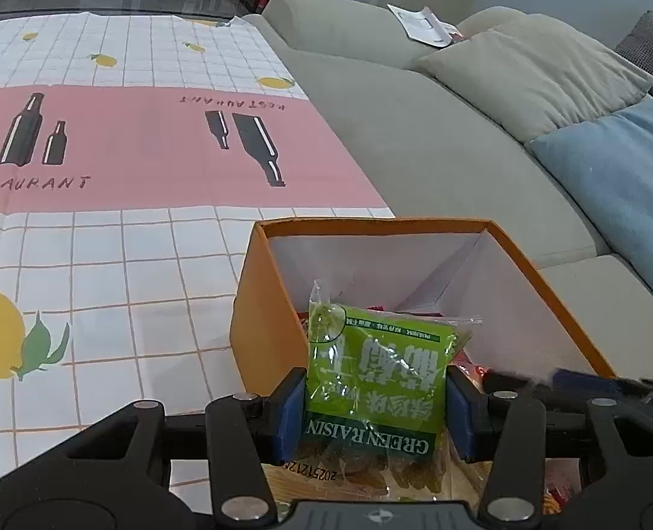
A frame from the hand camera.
What's the distance to the green raisin packet seen at (380, 374) from the camera position in mm? Digits only.
134
Tell me the distance from the camera to the spot at pixel (311, 69). Measure in mm. Digits only.
825
In this photo, does the checked lemon-print cloth seen at (74, 253) lie less than 150 mm from the point the shot was taken from? (Y/N)
N.
please estimate depth for the open orange box seen at (535, 283)
Measure in mm. Digits only.
327
Based on this photo, what's the distance between the green raisin packet seen at (380, 374) and the spot at pixel (578, 361) in mm? Digits only.
233
i need the depth for the beige cushion seen at (541, 74)
Measure in mm. Digits only.
862
Work out which of the spot at pixel (371, 191) and the grey-green sofa seen at (407, 120) is closer to the camera.
spot at pixel (371, 191)
